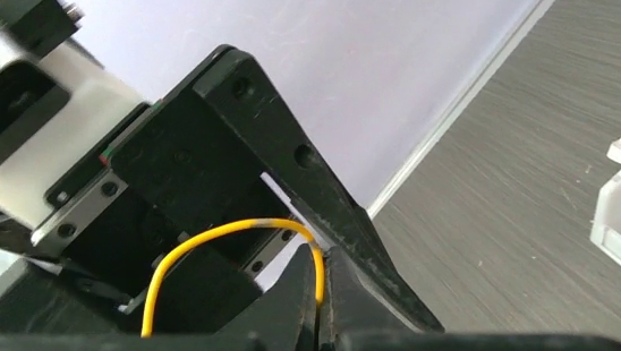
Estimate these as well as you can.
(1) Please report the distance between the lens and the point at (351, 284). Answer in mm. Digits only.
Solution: 105
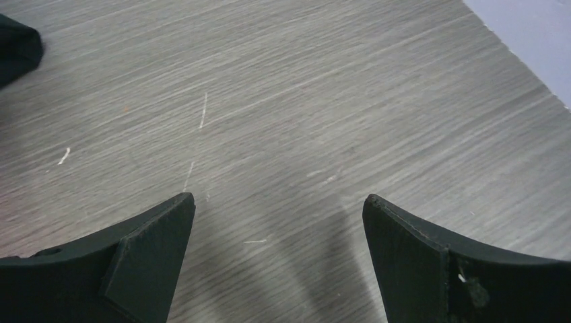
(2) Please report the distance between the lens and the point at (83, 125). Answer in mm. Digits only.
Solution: 193
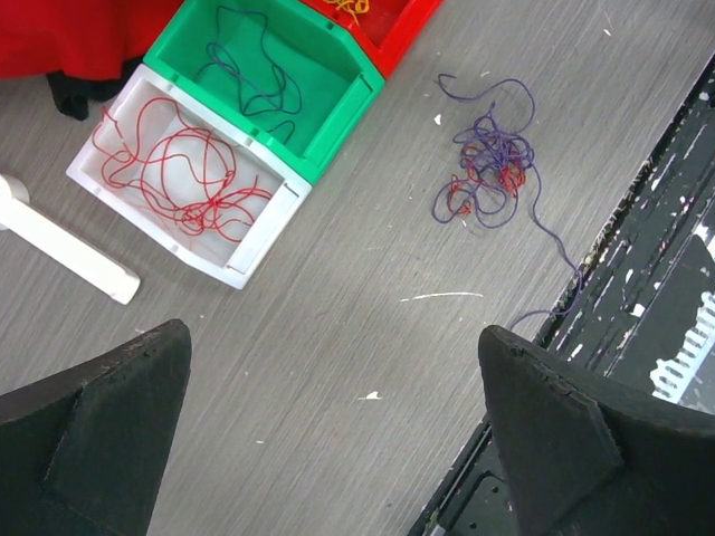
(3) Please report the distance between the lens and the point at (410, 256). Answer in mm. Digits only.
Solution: 479
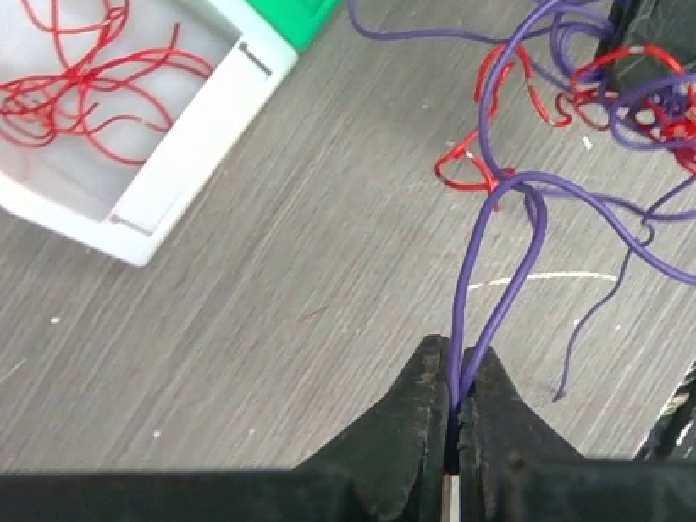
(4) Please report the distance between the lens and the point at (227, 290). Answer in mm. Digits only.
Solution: 375
